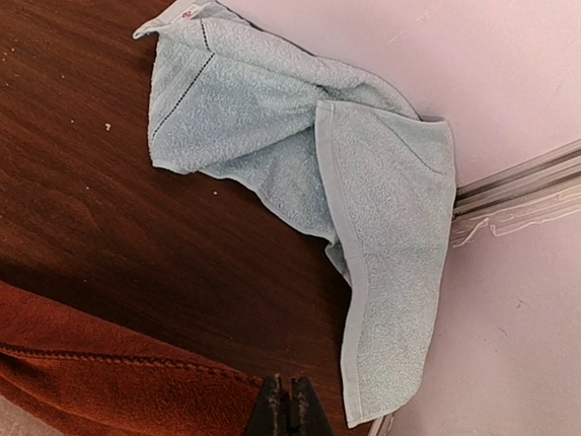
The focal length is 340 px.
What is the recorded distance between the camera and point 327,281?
0.962 ft

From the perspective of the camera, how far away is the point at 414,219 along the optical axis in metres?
0.314

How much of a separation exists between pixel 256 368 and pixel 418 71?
0.292 metres

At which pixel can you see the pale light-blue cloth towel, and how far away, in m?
(288,119), 0.291 m

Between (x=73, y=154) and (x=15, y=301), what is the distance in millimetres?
121

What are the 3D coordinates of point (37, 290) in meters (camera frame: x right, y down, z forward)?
(-0.184, 0.055, 0.200)

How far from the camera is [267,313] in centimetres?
26.7

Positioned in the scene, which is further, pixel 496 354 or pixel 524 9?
pixel 496 354

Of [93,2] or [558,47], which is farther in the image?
[93,2]

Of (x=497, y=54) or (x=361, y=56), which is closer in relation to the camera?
(x=497, y=54)

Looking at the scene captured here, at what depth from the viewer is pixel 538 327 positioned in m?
0.246

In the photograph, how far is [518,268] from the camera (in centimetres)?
29.9

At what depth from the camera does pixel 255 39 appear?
25.7 cm

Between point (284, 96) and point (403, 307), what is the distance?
0.220 meters

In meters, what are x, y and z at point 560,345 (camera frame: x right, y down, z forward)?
(0.230, 0.110, 0.218)

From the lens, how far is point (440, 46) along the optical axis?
24.8cm

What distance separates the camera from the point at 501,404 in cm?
23.9

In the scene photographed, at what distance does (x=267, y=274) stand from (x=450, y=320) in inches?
8.80
